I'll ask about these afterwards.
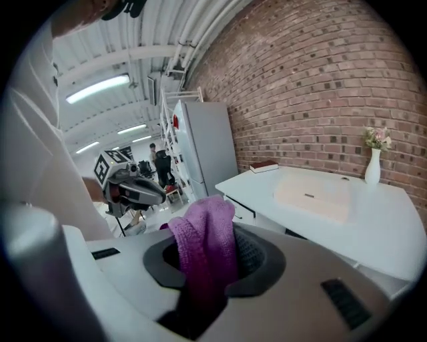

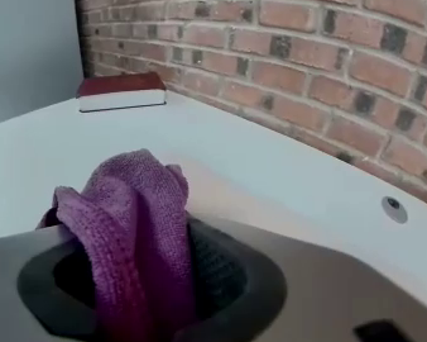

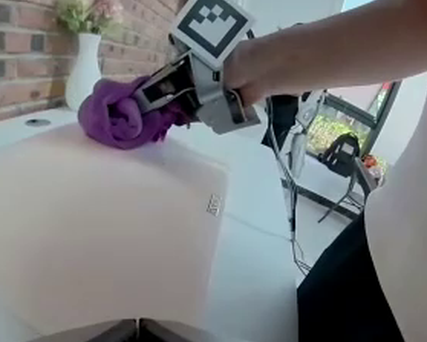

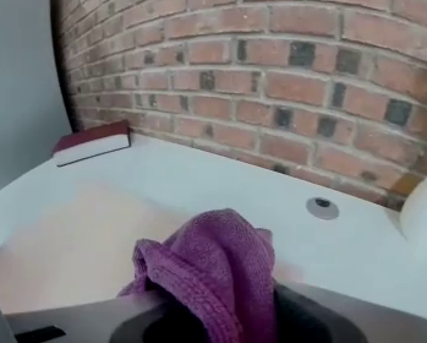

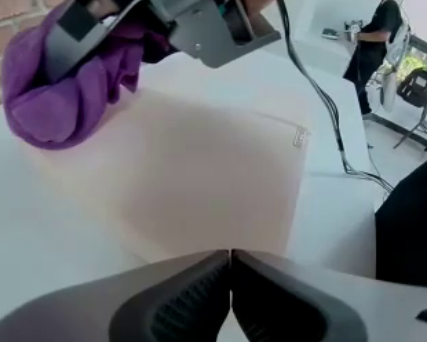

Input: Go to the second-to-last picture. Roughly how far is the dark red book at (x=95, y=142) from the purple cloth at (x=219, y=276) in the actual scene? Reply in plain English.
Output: The distance is about 53.9 cm.
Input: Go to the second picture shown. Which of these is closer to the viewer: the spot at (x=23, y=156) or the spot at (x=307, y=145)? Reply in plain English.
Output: Closer: the spot at (x=23, y=156)
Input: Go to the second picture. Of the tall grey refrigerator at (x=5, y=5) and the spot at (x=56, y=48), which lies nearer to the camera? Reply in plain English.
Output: The tall grey refrigerator at (x=5, y=5) is the nearer one.
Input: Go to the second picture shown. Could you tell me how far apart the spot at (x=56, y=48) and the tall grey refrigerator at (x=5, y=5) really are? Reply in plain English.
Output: About 27.2 cm, straight-line.
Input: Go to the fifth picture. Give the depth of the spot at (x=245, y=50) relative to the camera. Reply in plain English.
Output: Its depth is about 13.5 cm.
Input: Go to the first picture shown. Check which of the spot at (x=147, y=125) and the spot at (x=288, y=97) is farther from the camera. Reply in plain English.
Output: The spot at (x=147, y=125).
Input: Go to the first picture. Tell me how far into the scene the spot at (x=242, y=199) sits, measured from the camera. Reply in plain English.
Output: Estimated at 52.5 cm.
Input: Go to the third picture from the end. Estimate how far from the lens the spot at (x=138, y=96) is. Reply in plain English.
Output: Its depth is about 26.5 cm.
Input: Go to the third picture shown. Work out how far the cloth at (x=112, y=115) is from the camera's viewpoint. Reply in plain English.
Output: 26.6 cm from the camera.
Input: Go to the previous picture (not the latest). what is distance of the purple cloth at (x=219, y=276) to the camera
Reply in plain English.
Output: It's about 8.3 cm away.
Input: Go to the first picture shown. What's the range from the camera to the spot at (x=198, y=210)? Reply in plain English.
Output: It's about 9.7 cm away.
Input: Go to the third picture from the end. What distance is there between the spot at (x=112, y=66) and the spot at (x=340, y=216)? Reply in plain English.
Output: approx 291.2 cm
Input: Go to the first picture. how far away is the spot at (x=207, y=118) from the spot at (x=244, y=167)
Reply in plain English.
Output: About 75.6 cm, straight-line.
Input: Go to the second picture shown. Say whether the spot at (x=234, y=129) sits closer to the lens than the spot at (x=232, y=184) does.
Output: no
